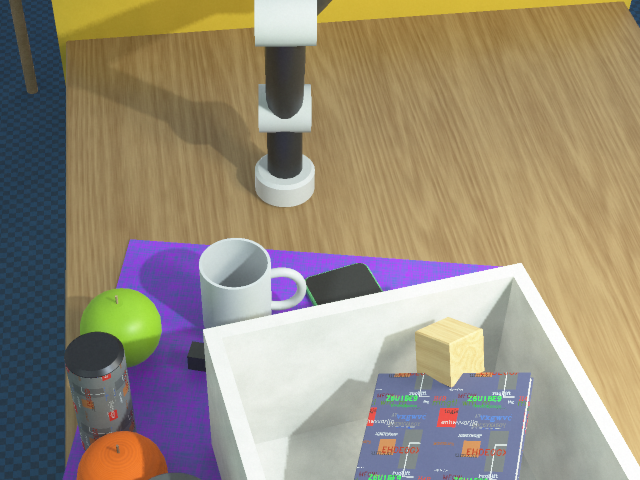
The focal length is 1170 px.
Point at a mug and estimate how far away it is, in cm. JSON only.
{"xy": [240, 271], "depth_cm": 124.5}
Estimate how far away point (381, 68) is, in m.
1.57
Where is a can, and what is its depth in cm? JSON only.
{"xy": [99, 386], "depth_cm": 103.5}
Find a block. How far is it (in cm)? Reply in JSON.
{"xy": [196, 357], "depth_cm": 118.4}
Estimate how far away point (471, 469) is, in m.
0.96
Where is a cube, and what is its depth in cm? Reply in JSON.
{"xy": [449, 350], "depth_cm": 100.7}
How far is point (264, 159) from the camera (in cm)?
138.4
